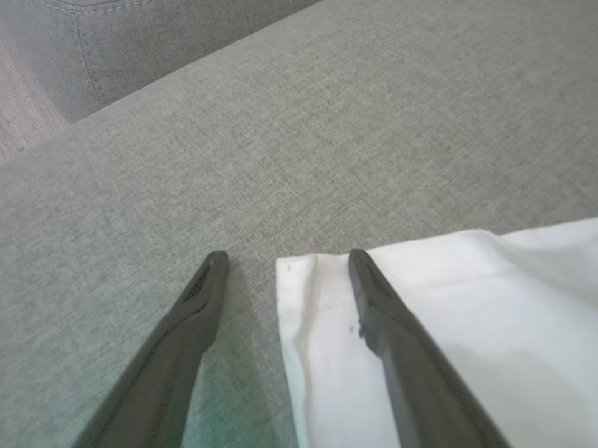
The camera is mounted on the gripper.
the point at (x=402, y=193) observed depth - 11.4 cm
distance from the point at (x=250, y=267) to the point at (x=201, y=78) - 9.4 cm
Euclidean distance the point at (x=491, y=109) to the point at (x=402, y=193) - 5.9 cm
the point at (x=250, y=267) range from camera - 10.3 cm
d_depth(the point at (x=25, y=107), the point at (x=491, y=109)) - 41.5 cm
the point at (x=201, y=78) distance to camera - 13.9 cm
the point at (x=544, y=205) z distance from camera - 11.3 cm
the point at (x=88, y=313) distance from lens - 9.6 cm
